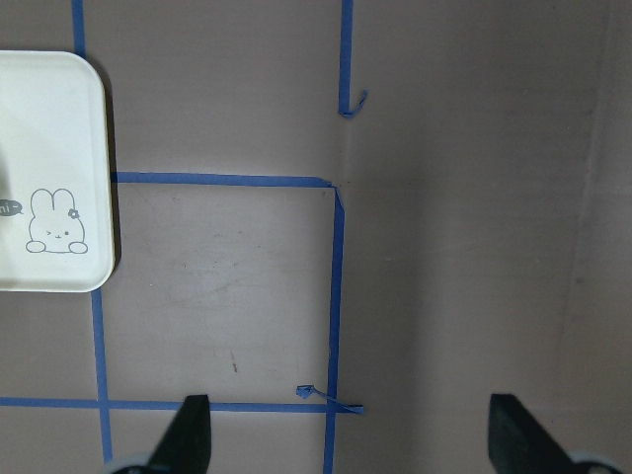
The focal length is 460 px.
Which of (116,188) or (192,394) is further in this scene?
(192,394)

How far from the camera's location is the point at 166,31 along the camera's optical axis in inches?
16.14

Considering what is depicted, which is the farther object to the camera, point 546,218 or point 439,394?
point 439,394

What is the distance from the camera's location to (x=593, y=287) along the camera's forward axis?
46.7 cm

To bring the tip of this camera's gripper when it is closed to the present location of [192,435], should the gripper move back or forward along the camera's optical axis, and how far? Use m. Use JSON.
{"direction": "back", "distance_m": 0.036}

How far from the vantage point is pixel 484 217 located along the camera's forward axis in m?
0.45

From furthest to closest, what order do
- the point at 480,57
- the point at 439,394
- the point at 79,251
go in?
1. the point at 439,394
2. the point at 79,251
3. the point at 480,57

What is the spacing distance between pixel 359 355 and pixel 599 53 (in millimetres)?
368

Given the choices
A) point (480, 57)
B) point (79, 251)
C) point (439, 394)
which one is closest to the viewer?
point (480, 57)

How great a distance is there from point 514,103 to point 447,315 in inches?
8.50

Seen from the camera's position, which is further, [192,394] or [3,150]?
[192,394]

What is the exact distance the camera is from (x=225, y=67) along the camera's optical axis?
1.369ft

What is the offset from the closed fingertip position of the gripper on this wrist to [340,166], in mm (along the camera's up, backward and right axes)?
(127, -277, 8)

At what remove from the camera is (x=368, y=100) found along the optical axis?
0.42 metres

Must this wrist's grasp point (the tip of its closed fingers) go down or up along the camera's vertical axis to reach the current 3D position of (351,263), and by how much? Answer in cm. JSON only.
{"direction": "up", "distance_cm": 3.3}

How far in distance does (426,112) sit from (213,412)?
1.232ft

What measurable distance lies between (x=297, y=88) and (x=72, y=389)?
38.6cm

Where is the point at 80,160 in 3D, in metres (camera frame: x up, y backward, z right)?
(0.074, -0.431, -0.224)

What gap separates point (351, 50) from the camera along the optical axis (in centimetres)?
41.6

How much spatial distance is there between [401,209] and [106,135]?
28.6 centimetres

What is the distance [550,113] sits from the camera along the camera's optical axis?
1.412 feet

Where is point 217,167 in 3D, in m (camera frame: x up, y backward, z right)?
(0.068, -0.436, -0.096)

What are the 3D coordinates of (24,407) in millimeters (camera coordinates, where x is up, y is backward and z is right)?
(-179, -483, -312)

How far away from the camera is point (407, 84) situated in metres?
0.42

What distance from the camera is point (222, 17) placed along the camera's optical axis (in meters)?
0.41

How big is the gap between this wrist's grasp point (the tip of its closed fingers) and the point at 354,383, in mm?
338

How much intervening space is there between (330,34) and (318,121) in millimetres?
78
